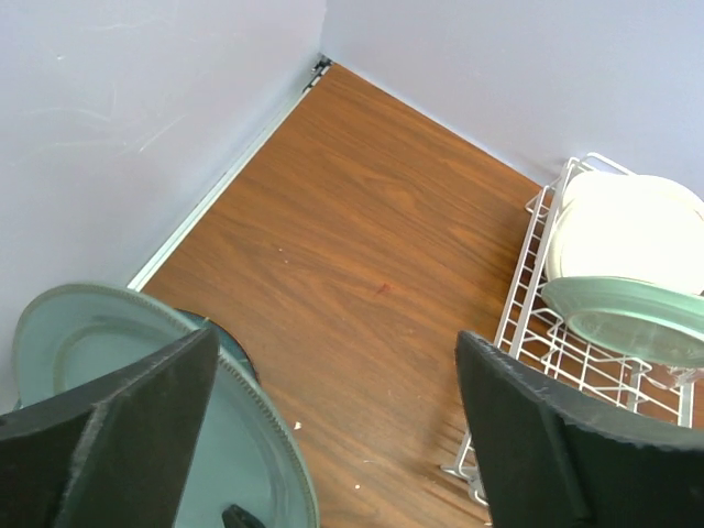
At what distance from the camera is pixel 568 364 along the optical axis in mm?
516

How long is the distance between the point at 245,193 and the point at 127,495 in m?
0.484

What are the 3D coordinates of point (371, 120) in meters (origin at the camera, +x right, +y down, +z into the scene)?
(0.018, -0.218, 0.636)

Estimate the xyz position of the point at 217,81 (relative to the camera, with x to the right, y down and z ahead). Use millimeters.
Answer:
(-150, -196, 449)

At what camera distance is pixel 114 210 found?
40.8 centimetres

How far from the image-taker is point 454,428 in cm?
49.2

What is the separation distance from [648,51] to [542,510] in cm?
56.2

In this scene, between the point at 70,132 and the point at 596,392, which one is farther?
the point at 596,392

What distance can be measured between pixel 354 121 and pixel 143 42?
345 millimetres

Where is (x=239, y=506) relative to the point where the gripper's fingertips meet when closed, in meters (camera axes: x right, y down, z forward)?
(-0.063, 0.118, 0.105)

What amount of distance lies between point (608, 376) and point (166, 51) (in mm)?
586

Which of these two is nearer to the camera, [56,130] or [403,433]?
[56,130]

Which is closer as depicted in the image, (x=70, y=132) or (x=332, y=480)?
(x=70, y=132)

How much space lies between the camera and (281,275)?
511 millimetres

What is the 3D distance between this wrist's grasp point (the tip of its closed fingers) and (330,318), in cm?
36.0

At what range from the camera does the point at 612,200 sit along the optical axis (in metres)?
0.474

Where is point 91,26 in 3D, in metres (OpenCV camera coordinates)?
(-0.174, -0.157, 0.276)

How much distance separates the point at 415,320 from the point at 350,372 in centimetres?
10.5

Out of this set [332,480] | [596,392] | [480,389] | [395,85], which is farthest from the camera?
[395,85]

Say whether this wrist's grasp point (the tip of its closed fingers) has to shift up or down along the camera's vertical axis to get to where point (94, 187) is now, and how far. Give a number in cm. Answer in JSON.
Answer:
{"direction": "up", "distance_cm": 9.3}

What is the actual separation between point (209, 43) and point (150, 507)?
1.358 ft

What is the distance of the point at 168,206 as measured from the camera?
49.2cm

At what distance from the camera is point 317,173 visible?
57.7 cm

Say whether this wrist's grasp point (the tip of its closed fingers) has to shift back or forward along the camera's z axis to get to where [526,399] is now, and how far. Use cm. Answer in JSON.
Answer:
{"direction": "back", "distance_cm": 6.2}

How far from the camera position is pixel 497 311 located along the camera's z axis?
0.564 m

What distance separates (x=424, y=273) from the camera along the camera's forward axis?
559 mm

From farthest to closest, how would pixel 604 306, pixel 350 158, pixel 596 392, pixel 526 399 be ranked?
pixel 350 158, pixel 596 392, pixel 604 306, pixel 526 399
